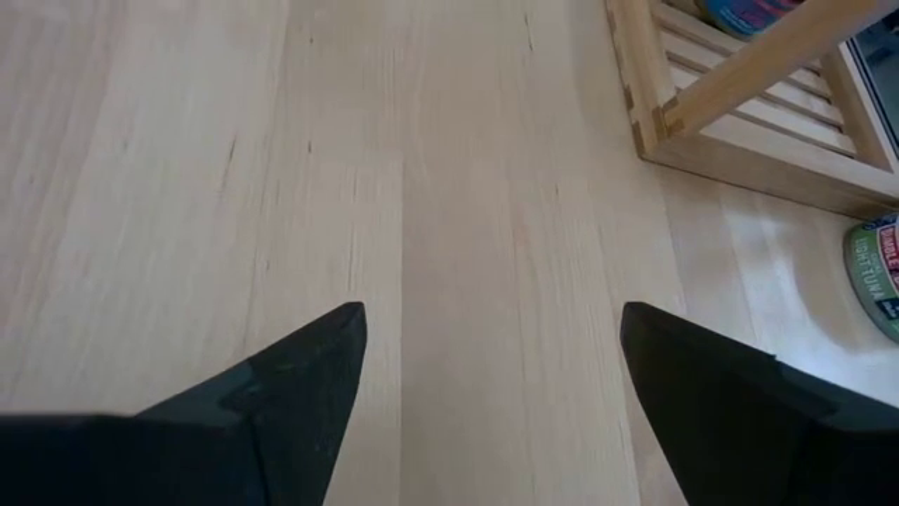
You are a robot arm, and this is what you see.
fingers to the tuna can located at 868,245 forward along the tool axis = 17.6 cm
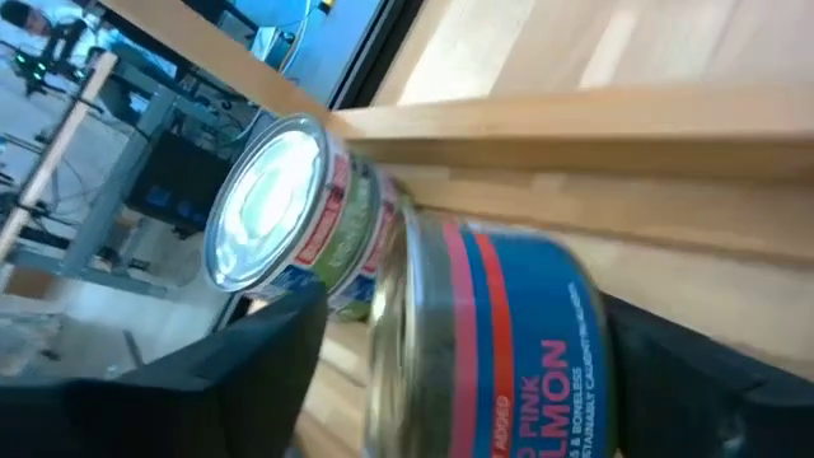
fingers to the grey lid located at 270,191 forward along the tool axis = 7.4 cm
